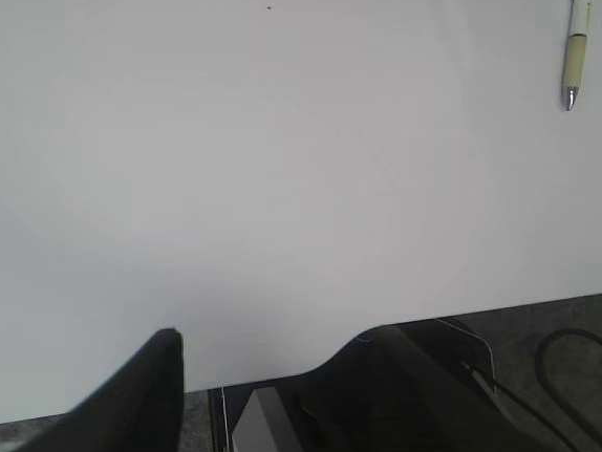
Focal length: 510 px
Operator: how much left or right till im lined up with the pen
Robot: 8.3 inches right
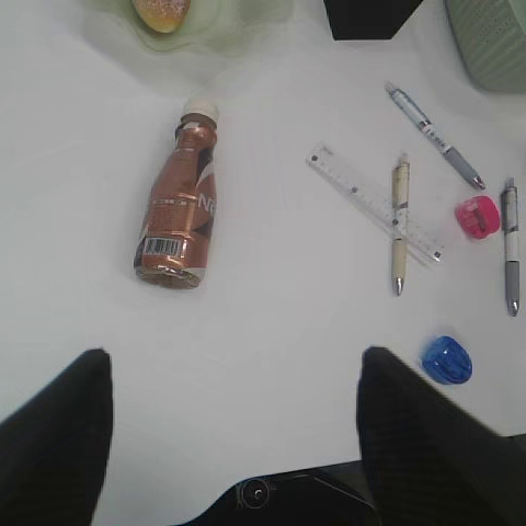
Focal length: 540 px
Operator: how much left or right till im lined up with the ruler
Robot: 5.4 inches right
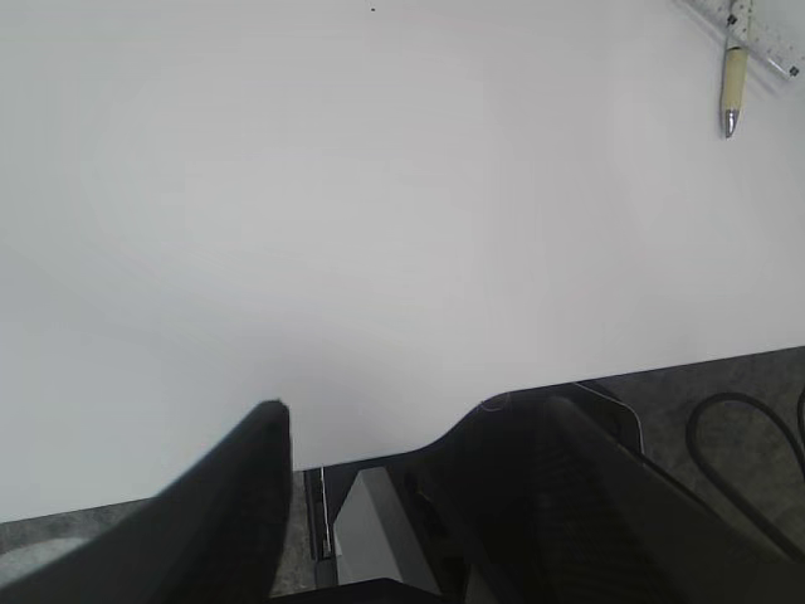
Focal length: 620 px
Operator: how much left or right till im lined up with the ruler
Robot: 8.7 inches right
